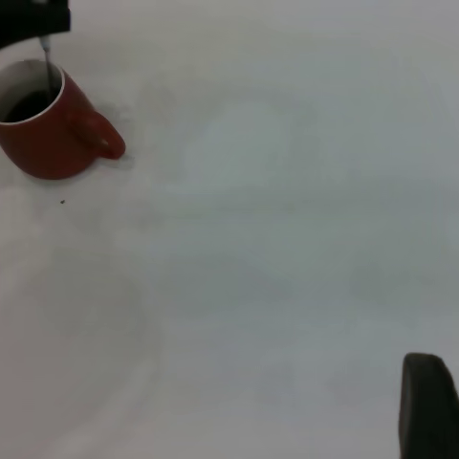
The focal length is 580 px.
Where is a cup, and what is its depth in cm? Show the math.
Pixel: (52, 133)
Edges: (9, 157), (83, 94)
Span in the image = sqrt((83 - 9)^2 + (157 - 94)^2) = 97 px
Real span ≈ 9.0 cm
Distance from the camera = focal length * real span / span in the image = 580 * 9.0 / 97 = 53.8 cm
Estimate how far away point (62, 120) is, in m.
0.53
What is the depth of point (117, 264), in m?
0.54
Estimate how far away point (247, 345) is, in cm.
49.1
